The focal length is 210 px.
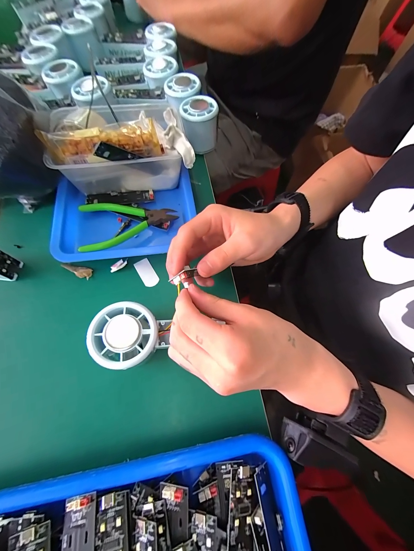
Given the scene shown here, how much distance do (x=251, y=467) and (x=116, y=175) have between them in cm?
34.2

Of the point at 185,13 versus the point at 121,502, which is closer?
the point at 121,502

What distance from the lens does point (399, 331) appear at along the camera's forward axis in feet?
0.757

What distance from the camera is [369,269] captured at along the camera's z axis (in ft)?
0.824

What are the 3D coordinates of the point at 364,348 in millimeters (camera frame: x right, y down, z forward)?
(208, 97, 278)

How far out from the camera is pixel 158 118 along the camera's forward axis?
31.6 centimetres

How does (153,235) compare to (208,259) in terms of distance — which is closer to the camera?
(208,259)

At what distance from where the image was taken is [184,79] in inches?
13.18

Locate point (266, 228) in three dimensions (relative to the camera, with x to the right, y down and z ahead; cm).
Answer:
(6.1, -4.9, 21.7)

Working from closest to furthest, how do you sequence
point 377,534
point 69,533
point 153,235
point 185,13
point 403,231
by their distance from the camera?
point 69,533
point 403,231
point 153,235
point 185,13
point 377,534

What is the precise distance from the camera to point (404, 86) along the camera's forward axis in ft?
0.632

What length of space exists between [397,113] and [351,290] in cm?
19.9

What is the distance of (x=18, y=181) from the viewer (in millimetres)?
237

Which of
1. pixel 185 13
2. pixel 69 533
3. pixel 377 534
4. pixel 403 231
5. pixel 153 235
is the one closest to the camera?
pixel 69 533

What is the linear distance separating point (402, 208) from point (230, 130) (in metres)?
0.500

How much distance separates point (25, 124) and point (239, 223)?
23.9 centimetres

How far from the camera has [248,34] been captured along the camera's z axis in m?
0.341

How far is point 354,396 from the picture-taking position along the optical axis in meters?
0.173

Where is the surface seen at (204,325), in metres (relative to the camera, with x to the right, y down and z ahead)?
(-0.002, 0.036, 0.152)

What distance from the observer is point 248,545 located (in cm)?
15.8

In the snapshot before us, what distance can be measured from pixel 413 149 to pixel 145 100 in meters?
0.369

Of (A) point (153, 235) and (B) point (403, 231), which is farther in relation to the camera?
(A) point (153, 235)

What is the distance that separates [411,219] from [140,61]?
0.491 metres
